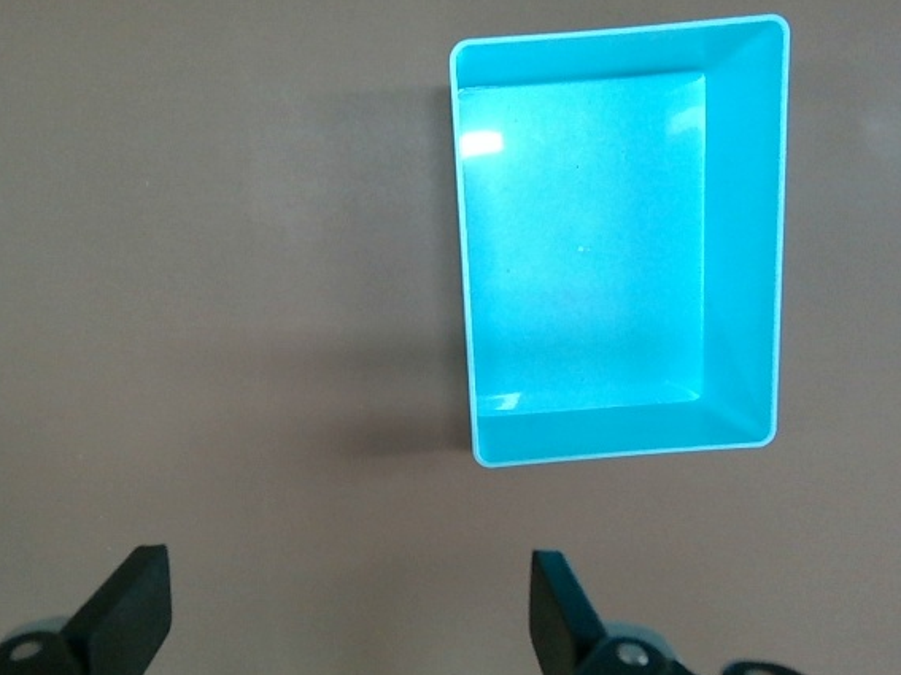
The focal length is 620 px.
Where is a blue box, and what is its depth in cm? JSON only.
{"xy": [742, 229], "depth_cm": 50.0}
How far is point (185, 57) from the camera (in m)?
0.53
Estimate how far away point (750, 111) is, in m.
0.48
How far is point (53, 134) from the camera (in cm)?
53.8
